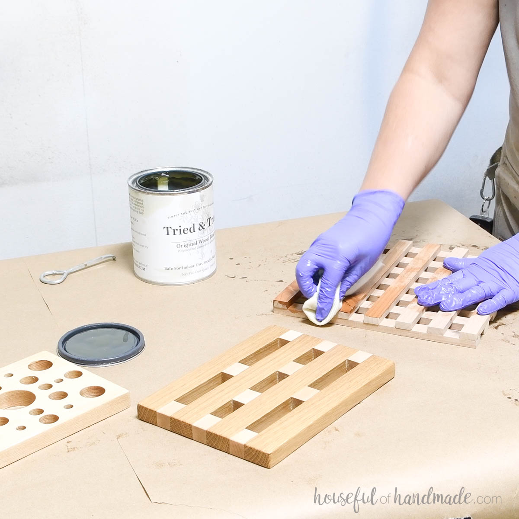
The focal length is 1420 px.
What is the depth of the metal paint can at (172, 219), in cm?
182.3
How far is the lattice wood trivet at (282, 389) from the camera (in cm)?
160.1
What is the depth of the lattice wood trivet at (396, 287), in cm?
177.4
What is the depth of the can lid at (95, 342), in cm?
170.9
